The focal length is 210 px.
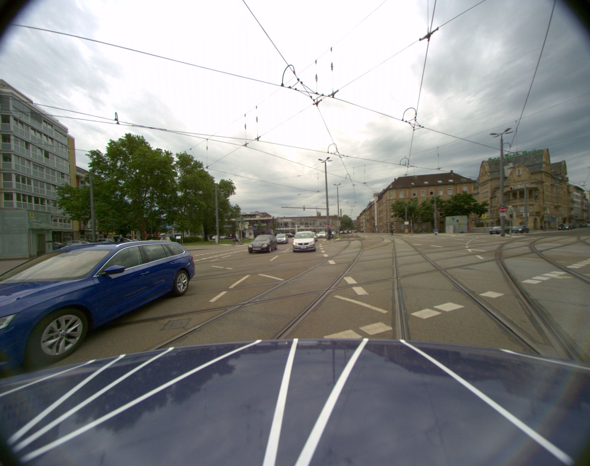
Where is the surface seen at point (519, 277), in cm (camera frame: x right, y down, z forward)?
(680, 129, 630)

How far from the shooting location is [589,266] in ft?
24.3

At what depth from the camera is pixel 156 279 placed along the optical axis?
446 centimetres

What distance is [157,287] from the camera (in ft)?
14.6

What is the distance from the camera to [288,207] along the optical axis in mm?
36902

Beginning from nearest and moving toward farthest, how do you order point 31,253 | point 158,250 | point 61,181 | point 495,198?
point 158,250 → point 31,253 → point 61,181 → point 495,198

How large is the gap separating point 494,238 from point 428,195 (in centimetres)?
4131

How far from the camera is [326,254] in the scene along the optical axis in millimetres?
14191

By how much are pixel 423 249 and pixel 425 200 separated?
54986 mm

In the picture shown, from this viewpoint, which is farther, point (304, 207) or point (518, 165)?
point (518, 165)

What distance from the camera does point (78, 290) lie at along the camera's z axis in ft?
9.92

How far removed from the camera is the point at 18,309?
8.23 ft

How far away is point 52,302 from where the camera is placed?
2.71m

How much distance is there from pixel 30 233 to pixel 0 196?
2093 cm

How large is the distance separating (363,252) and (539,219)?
295 feet

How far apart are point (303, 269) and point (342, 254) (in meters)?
5.65

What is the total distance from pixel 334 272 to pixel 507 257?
29.2 ft

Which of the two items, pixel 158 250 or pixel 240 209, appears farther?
pixel 240 209

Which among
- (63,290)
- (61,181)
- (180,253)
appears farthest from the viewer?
(61,181)

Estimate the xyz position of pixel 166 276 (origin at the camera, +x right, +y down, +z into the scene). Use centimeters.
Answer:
(-299, 94, 479)

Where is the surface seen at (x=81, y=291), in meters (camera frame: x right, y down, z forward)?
(-3.19, 0.83, 3.08)

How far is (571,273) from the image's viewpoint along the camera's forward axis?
663 centimetres
